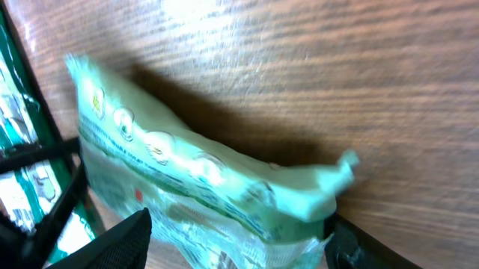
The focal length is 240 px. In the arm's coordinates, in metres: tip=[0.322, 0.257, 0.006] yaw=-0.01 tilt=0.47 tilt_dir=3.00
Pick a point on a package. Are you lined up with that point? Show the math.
Package: pixel (227, 198)
Spot straight below the gripper: (236, 222)
Gap right in the picture ≈ 0.001 m
Gap up in the picture ≈ 0.017 m
Picture right, in the arm's axes = (cos(yaw), sin(yaw)) = (cos(-0.01), sin(-0.01)) = (1.000, -0.010)
Picture up, in the arm's axes = (-sin(yaw), cos(yaw)) = (0.010, 1.000)
Move = gap right × picture right + gap up × picture up = 0.001 × (1.000, -0.010) + 0.017 × (0.010, 1.000) = (0.001, 0.017) m
Target = tip + move = (0.322, 0.257) + (0.001, 0.017) = (0.323, 0.274) m
Length of the move = √(0.001² + 0.017²) = 0.017 m
Lined up (within 0.02 m)? 0.017 < 0.02, so yes
